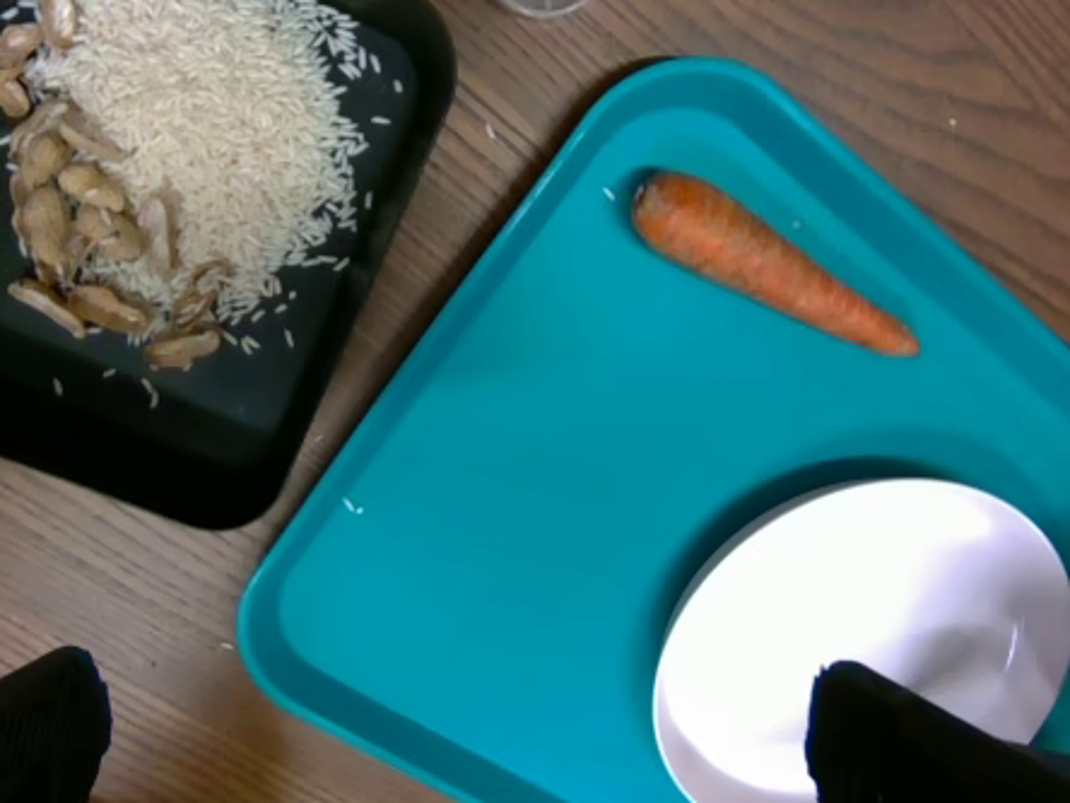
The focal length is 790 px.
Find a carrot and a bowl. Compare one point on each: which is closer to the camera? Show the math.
Carrot: at (695, 227), depth ≈ 26.8 cm
Bowl: at (900, 577), depth ≈ 34.4 cm
Comparison: 26.8 < 34.4
Closer to the camera: carrot
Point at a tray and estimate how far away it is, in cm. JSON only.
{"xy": [610, 411], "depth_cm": 31.3}
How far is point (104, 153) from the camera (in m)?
0.259
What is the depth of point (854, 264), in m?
0.300
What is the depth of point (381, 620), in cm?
33.5
